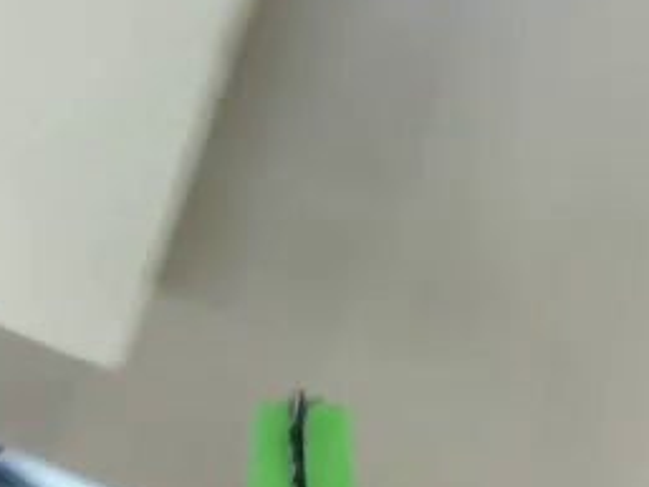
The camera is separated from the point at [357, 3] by 0.355 m.
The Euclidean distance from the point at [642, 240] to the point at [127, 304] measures 0.226 m.
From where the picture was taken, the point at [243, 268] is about 0.389 m away.
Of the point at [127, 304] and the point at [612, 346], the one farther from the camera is the point at [612, 346].
